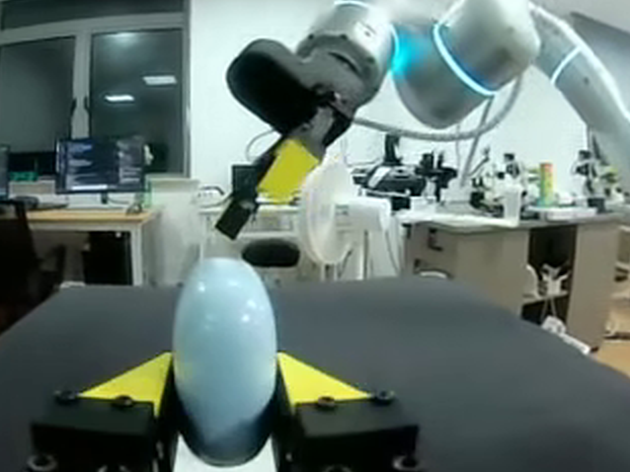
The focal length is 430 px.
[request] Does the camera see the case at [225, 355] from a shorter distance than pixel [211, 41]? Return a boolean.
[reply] true
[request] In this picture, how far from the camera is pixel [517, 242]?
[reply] 1.57 m
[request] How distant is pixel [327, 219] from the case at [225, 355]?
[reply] 1.18 m
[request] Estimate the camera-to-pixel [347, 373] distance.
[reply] 0.40 m
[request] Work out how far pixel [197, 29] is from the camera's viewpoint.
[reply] 2.56 m
